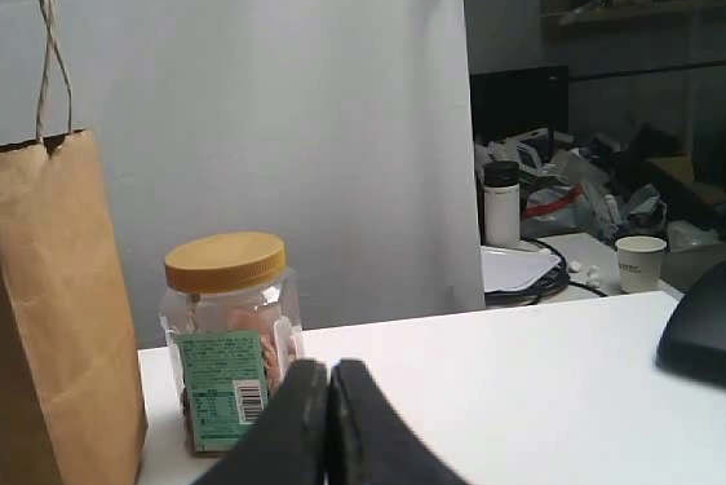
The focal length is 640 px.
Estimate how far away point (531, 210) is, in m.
2.906
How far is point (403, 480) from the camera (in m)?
0.075
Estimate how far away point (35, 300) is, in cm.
31.8
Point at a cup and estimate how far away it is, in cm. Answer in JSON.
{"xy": [640, 252], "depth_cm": 101.5}
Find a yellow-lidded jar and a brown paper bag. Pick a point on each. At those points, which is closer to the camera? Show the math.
Yellow-lidded jar: at (230, 314), depth ≈ 46.5 cm
Brown paper bag: at (26, 415), depth ≈ 32.5 cm
Compare the depths: 32.5 < 46.5
Answer: brown paper bag
